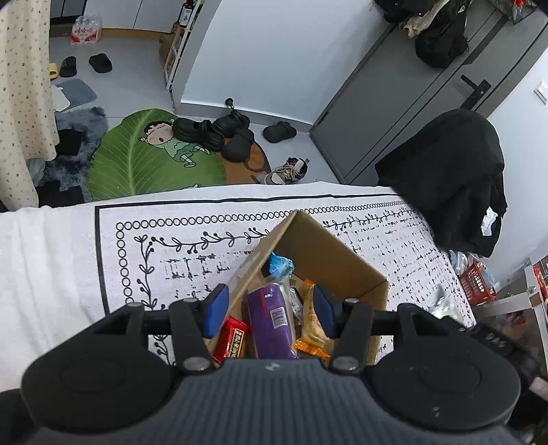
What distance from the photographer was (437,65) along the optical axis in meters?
0.856

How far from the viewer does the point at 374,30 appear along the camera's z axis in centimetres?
103.4

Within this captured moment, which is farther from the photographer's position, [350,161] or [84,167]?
[350,161]

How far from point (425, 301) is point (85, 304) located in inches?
23.15

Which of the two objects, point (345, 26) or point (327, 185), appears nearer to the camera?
point (327, 185)

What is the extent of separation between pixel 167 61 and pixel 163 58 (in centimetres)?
22.5

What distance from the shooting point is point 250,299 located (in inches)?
11.09

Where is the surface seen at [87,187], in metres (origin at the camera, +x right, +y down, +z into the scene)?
(-0.637, -0.141, 0.704)

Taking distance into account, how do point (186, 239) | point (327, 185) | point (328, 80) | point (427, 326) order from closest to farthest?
1. point (427, 326)
2. point (186, 239)
3. point (327, 185)
4. point (328, 80)

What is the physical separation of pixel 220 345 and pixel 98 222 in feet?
0.657

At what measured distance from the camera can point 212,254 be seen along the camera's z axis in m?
0.319

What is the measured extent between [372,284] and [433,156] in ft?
1.683

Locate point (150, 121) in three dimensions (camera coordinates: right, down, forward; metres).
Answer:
(-0.570, -0.503, 1.026)

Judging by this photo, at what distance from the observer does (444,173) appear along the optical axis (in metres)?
0.558

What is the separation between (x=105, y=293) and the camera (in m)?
0.223

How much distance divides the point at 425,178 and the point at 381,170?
329 mm

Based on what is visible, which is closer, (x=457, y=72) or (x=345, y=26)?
(x=457, y=72)

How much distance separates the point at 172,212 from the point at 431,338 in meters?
0.314

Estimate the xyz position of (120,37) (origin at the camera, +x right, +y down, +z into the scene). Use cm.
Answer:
(-124.6, -156.9, 136.7)

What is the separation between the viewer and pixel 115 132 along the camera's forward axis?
886 mm

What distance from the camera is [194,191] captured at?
0.364 m

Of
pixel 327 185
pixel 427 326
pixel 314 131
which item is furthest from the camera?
pixel 314 131

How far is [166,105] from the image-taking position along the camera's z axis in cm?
114.7
